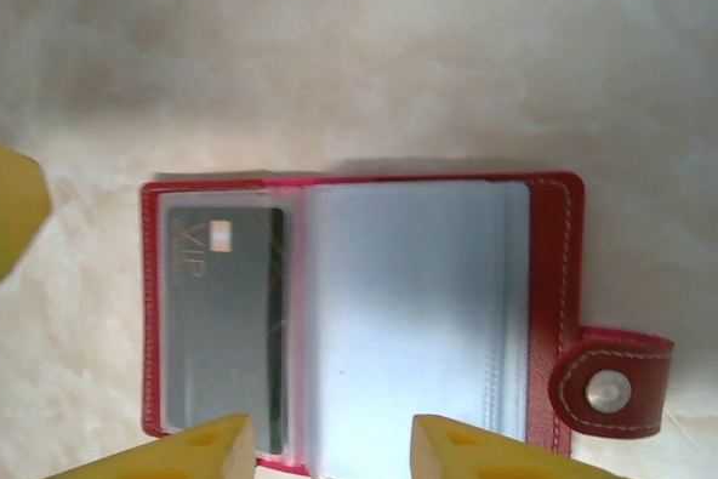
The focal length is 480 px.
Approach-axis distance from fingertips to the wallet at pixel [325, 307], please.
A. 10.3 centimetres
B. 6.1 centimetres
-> B
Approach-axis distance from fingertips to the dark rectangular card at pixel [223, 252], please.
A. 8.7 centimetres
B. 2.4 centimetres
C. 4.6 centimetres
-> A
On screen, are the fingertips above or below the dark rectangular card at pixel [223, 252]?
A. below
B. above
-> A
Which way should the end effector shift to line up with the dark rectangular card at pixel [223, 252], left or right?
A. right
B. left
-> B
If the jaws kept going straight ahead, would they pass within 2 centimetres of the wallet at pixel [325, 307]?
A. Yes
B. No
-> A
